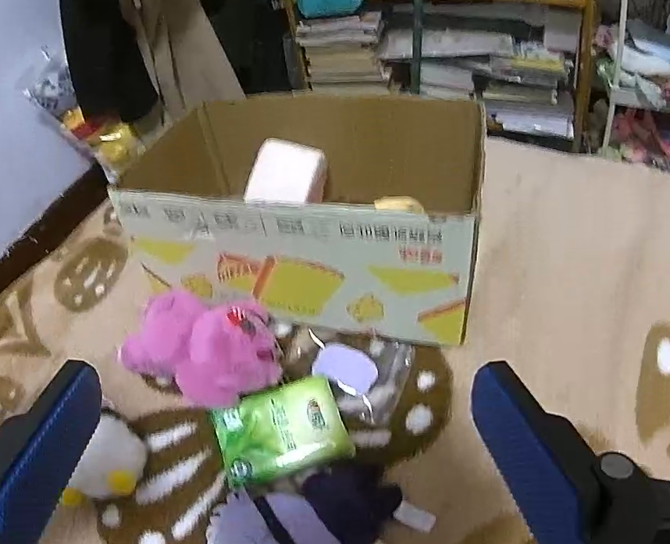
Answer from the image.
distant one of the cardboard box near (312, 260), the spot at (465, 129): spot at (465, 129)
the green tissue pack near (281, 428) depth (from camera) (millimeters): 266
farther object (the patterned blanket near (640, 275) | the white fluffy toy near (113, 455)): patterned blanket
